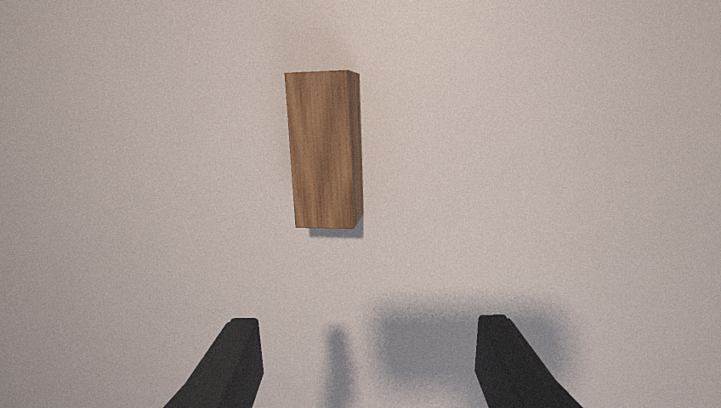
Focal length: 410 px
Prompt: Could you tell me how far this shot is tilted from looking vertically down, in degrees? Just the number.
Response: 17

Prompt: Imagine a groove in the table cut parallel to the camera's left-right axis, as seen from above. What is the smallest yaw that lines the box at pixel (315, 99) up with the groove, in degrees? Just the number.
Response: 88

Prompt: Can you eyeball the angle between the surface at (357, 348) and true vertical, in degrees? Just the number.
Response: 90

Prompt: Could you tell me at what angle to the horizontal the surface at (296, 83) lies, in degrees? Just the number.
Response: 0

